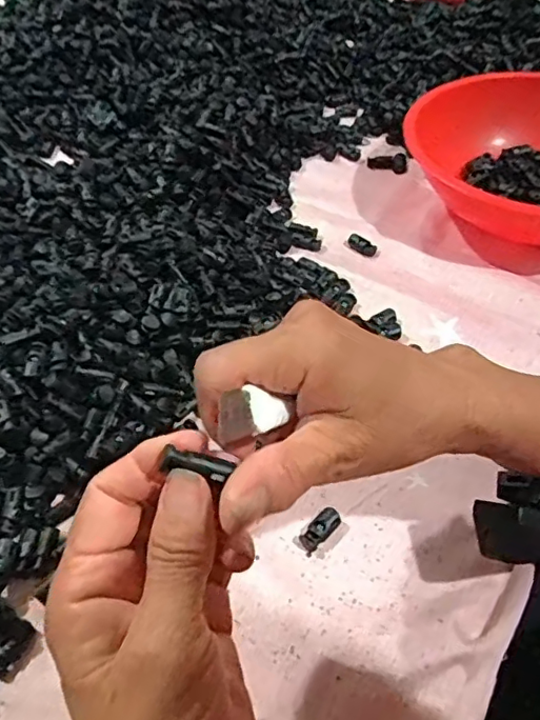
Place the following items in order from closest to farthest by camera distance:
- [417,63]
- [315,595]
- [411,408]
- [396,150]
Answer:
[411,408] → [315,595] → [396,150] → [417,63]

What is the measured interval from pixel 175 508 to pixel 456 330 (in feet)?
1.034

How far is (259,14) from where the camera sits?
0.719 metres

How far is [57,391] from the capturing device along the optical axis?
398mm

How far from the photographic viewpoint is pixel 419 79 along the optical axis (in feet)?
2.183

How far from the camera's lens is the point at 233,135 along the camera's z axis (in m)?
0.575

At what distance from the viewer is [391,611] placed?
0.329 metres

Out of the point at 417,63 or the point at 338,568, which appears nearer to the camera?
the point at 338,568

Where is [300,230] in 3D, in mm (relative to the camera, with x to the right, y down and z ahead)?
(29, -120, 546)

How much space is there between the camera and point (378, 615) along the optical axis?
328mm

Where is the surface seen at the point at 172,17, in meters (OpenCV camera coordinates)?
(-0.107, -0.378, 0.660)

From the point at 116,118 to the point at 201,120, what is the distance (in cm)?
12.1

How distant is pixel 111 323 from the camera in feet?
1.439

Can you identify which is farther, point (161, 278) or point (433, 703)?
point (161, 278)

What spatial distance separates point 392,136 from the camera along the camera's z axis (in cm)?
63.3

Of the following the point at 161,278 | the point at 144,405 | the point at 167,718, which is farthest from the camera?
the point at 161,278

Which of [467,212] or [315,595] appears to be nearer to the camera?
[315,595]

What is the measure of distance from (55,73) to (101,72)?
60mm

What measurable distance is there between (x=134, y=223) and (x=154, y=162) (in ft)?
0.248

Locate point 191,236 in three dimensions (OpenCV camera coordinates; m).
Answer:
(-0.065, -0.104, 0.503)

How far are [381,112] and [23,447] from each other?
52.1 cm

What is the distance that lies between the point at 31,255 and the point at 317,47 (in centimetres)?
45.7

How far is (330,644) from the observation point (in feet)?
1.027
